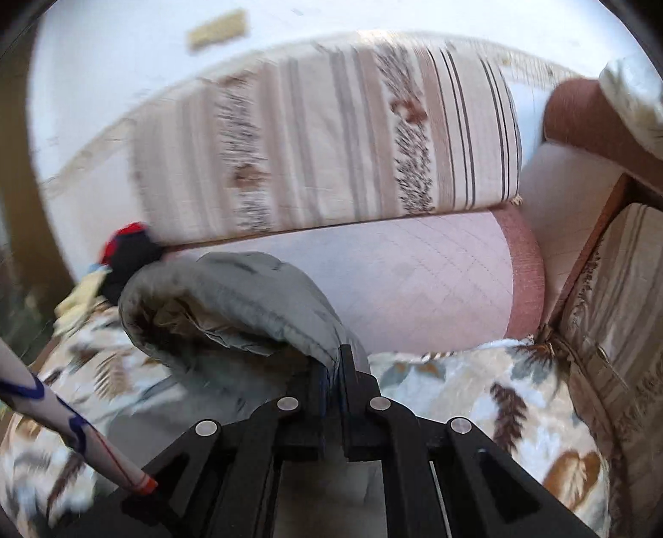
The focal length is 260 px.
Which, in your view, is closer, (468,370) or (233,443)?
(233,443)

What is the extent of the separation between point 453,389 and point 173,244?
57.9 cm

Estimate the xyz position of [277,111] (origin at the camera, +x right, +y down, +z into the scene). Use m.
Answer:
(-0.086, -0.258, 0.366)

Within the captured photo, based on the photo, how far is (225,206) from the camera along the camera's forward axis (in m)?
0.419

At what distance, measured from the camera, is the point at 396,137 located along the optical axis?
0.370 meters

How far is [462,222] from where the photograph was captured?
1.358 feet

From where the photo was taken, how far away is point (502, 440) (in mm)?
245

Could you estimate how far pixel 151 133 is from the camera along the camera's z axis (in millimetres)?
368

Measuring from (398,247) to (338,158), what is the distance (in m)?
0.170

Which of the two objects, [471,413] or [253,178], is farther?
[253,178]

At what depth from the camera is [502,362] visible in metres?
0.357

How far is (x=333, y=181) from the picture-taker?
15.81 inches

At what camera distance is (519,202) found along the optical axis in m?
0.488

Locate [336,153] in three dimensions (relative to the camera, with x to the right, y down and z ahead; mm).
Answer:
(8, -182, 385)

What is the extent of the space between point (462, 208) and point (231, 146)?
407 mm

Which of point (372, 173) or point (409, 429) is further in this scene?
point (372, 173)

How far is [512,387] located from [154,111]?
2.648 feet
